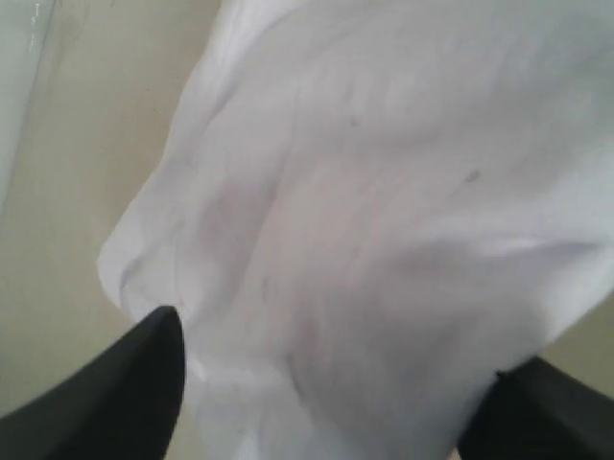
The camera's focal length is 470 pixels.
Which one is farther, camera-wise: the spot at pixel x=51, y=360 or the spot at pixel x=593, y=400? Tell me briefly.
That's the spot at pixel x=51, y=360.
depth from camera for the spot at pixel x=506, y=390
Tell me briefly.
Its depth is about 82mm.
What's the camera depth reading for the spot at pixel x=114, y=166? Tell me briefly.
395mm from the camera.
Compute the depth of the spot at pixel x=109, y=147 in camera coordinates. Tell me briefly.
It's roughly 407mm from the lens.
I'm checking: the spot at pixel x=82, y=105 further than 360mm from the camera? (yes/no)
Yes
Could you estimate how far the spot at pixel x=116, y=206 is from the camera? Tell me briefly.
Roughly 383mm.
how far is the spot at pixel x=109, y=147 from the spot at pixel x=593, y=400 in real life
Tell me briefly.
About 403mm, straight-line.
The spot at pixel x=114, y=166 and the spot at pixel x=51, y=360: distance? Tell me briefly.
About 199mm.
